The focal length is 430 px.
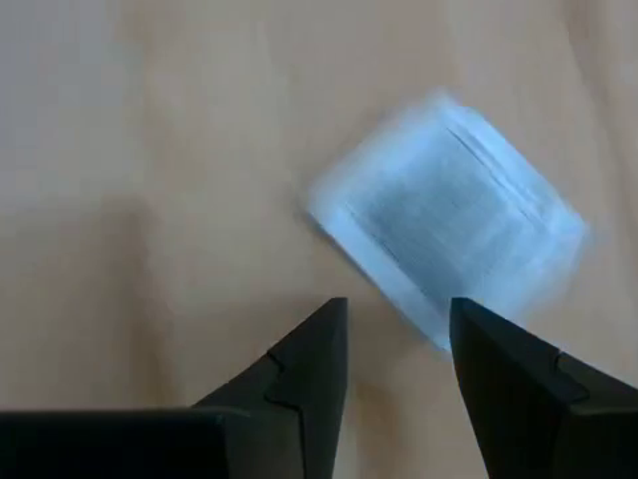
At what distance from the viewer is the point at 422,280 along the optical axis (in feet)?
0.36

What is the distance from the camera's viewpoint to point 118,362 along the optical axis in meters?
0.11

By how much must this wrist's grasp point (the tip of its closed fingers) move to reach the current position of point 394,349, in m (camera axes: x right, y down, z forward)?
(-0.002, 0.009, 0.002)

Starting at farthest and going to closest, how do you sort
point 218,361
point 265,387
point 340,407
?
point 218,361 > point 340,407 > point 265,387

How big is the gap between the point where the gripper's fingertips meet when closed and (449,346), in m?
0.01

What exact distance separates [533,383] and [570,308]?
0.187 feet

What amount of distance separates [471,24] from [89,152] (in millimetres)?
104

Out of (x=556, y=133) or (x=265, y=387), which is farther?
(x=556, y=133)

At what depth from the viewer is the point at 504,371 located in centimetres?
7.1

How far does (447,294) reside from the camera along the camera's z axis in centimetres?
10.9

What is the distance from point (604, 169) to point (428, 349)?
67 millimetres

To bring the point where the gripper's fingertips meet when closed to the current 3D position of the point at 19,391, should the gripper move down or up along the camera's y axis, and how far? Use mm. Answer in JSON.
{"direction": "down", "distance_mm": 19}

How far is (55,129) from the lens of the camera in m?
0.12

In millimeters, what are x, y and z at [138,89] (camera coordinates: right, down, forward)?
(-46, -38, 115)

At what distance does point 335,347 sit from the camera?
8.3cm

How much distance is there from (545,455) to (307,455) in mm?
35

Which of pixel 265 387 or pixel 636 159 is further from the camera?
pixel 636 159

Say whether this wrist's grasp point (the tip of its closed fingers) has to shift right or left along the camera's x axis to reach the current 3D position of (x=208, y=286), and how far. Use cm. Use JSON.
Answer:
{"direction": "left", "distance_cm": 4.9}

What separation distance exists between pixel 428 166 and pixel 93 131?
86 mm

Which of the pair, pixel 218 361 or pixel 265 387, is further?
pixel 218 361

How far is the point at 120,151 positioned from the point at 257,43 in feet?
0.15

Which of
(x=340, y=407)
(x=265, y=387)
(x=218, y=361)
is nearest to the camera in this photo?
(x=265, y=387)

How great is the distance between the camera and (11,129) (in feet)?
0.38

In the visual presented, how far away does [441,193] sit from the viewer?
0.11 metres

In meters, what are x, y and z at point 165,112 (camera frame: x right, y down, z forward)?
(-0.039, -0.032, 0.114)

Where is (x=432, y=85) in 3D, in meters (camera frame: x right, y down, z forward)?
(0.030, -0.040, 0.111)

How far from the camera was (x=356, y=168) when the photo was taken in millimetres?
111
